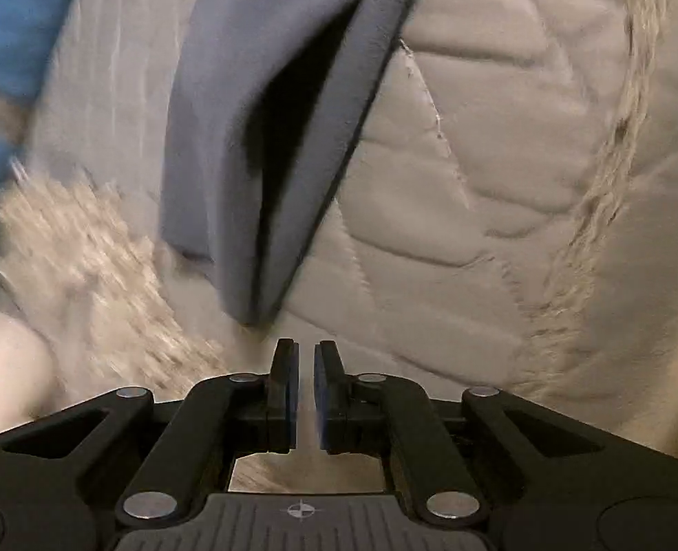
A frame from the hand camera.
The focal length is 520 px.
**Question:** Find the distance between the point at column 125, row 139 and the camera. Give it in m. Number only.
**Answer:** 0.320

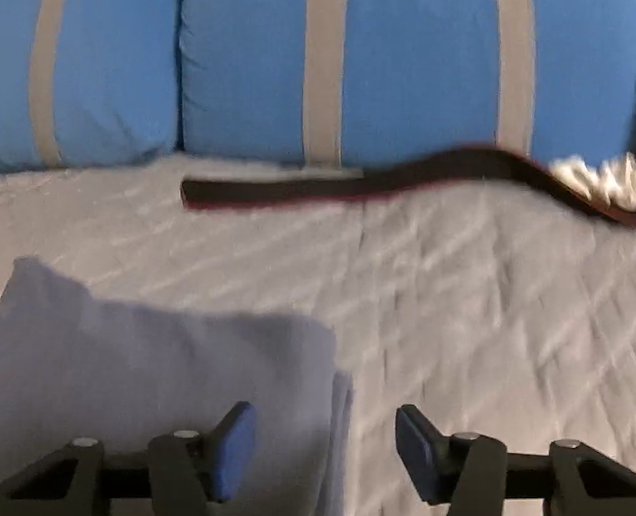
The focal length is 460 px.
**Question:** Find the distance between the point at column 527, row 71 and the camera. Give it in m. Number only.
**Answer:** 0.459

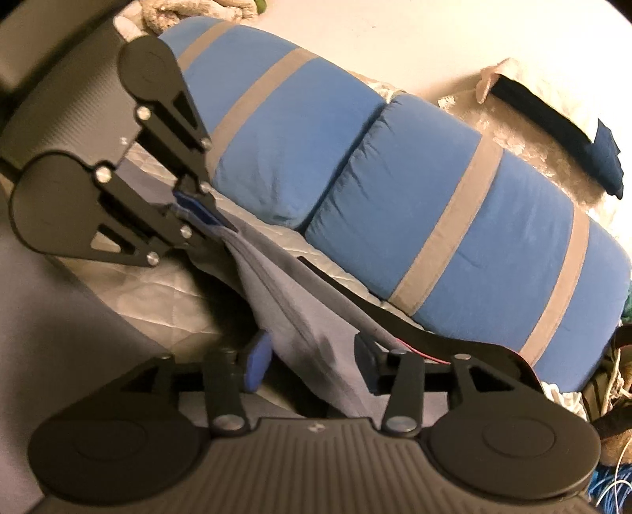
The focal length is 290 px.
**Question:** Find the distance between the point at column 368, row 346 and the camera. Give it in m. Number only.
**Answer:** 0.118

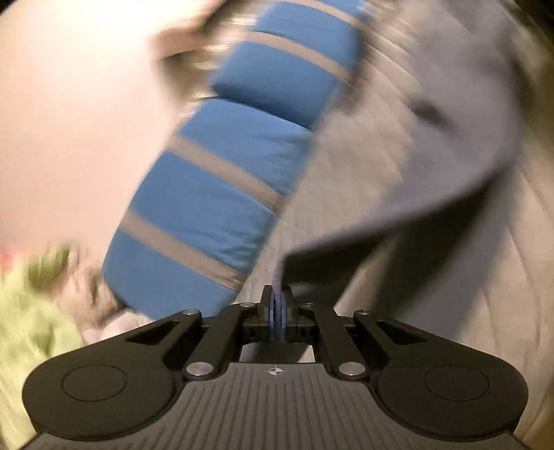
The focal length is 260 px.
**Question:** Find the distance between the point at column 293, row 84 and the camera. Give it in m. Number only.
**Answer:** 0.572

